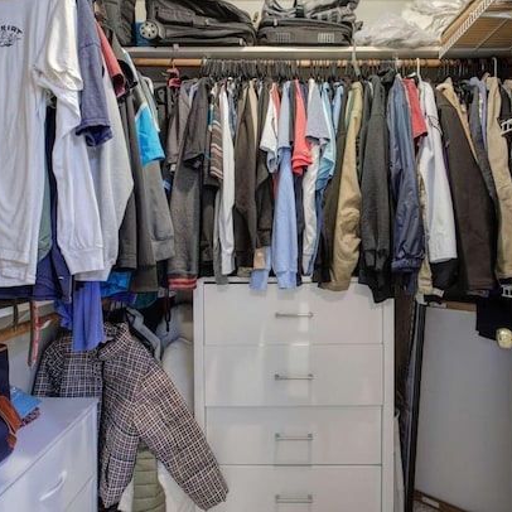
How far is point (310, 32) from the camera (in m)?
1.491
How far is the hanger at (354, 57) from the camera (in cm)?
148.6
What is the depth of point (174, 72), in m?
1.454
